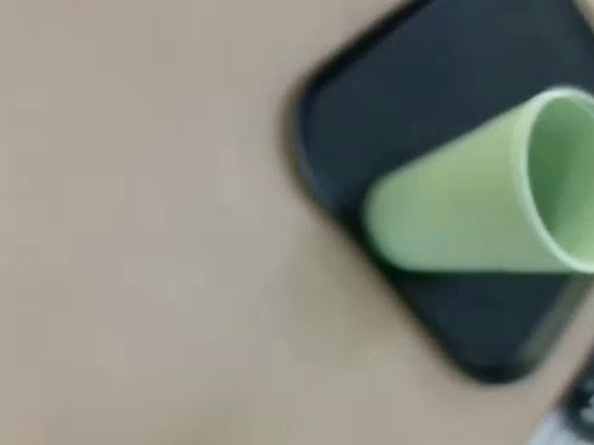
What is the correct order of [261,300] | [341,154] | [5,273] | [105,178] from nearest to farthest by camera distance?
[5,273] < [105,178] < [261,300] < [341,154]

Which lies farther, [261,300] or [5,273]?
[261,300]

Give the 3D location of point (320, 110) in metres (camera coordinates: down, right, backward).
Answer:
(-0.073, 0.015, -0.398)

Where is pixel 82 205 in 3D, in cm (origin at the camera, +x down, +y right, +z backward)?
(-1.1, -12.2, -33.5)

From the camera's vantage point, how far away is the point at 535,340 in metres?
0.438

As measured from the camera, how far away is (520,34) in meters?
0.480

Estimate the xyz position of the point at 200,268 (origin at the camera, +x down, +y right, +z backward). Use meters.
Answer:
(0.026, -0.056, -0.357)

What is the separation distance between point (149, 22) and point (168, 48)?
0.020 meters

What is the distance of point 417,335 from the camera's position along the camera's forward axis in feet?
1.333

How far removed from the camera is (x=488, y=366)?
0.421 metres

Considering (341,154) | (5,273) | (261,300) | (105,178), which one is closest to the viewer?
(5,273)

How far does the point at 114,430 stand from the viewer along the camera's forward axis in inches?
12.85

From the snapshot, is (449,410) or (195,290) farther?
(449,410)

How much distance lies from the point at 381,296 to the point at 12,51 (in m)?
0.278

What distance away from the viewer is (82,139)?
0.339 metres

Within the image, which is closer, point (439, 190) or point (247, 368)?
point (439, 190)

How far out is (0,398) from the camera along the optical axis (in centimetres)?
30.5

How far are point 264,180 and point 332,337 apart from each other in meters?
0.107

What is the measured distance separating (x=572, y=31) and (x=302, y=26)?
27.4 centimetres

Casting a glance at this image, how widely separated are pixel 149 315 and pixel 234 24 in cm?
19.0

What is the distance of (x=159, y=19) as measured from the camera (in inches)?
14.34

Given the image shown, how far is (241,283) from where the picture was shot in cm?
36.6

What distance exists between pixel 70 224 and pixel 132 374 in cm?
9.2
